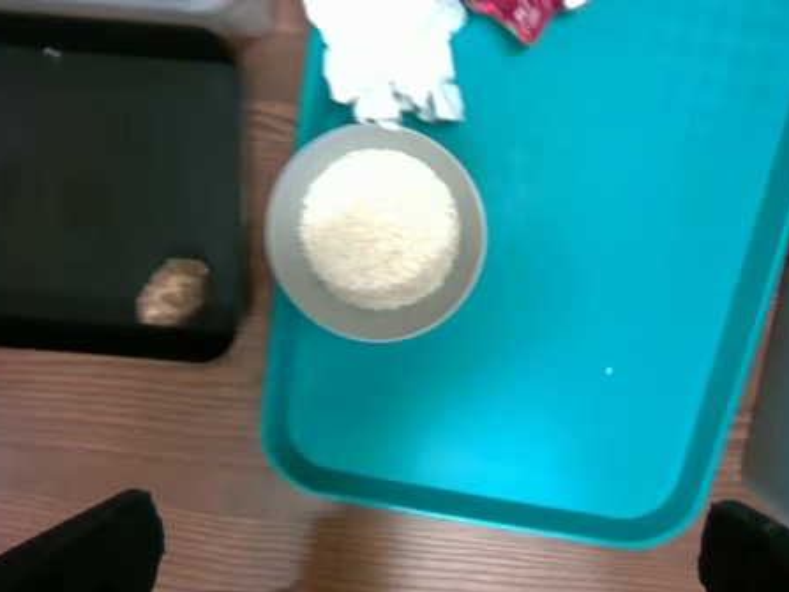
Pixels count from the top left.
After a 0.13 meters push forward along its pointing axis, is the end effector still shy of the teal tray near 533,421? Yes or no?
yes
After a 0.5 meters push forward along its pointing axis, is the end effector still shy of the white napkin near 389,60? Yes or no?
no
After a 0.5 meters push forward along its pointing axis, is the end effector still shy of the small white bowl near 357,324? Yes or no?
no
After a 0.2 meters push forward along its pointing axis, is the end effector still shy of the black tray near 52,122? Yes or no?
yes
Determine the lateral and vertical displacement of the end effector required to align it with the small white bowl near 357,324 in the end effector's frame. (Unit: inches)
left: 2, then down: 3
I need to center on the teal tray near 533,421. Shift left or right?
right
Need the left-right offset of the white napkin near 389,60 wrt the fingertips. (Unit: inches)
left: 1
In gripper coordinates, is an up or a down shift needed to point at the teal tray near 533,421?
down
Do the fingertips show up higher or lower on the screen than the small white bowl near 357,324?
lower
